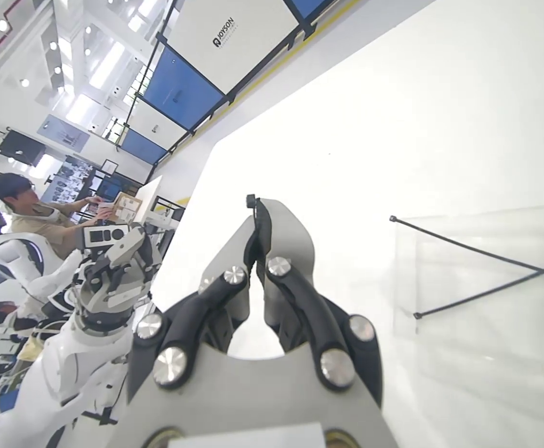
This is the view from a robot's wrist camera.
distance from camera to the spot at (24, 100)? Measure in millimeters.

3479

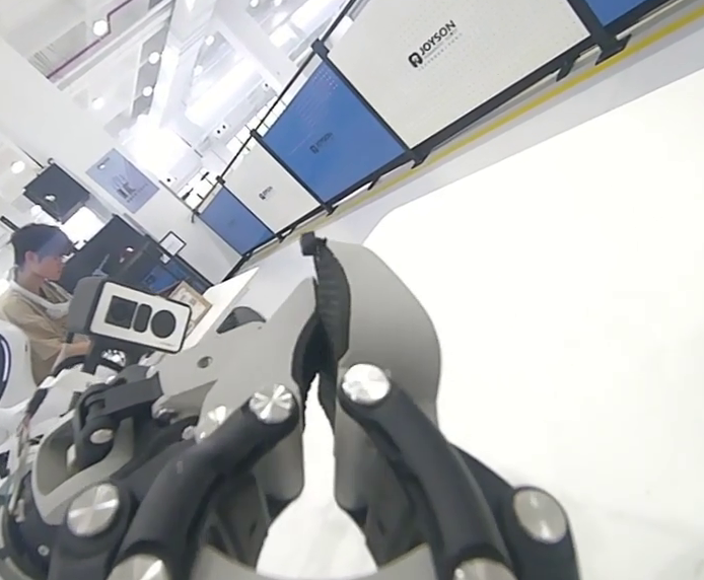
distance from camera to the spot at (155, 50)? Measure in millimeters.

7322

